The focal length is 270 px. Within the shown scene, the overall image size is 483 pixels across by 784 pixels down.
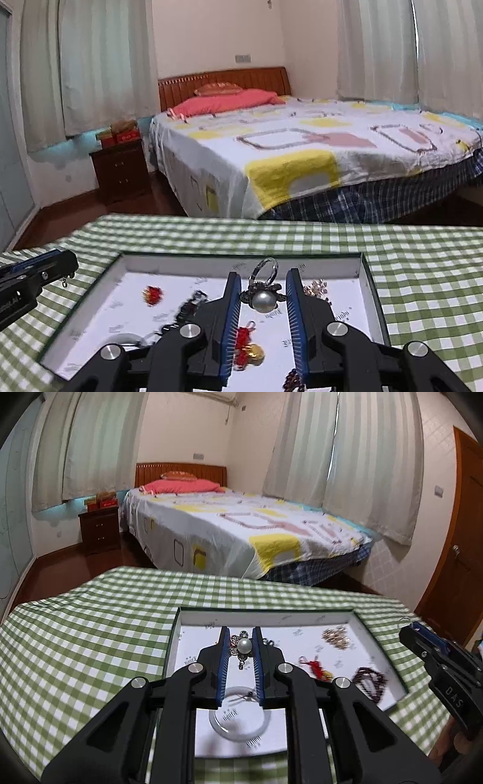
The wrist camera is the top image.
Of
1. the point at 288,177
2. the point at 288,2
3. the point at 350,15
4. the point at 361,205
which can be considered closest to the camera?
the point at 288,177

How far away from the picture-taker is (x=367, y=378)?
0.048m

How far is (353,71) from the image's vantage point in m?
1.774

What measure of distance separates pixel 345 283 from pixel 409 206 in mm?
633

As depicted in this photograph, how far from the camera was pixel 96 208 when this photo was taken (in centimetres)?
203.4

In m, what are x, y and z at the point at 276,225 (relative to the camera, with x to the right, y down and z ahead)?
(0.063, 0.053, 0.473)

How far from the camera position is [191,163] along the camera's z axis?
0.891m

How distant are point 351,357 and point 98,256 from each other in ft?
1.563

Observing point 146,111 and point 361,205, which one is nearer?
point 361,205

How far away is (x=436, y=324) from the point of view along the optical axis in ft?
0.640

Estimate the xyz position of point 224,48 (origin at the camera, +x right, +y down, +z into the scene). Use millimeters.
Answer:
(-202, -1518, 2434)

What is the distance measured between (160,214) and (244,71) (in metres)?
1.708

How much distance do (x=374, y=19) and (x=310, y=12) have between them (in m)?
0.920

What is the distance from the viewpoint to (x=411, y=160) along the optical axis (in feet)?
2.240

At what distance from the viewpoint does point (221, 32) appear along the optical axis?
93.13 inches

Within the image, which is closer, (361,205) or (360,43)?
(361,205)

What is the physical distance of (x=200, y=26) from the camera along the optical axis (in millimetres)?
2259

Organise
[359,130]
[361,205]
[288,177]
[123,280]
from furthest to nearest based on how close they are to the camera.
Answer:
[359,130] → [361,205] → [288,177] → [123,280]

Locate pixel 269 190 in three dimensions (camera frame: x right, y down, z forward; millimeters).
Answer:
(56, -10, 522)

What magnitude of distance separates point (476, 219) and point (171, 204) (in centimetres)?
204.3

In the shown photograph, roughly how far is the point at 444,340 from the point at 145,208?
1945 mm

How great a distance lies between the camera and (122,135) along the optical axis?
6.706ft

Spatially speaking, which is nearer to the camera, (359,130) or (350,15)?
(359,130)
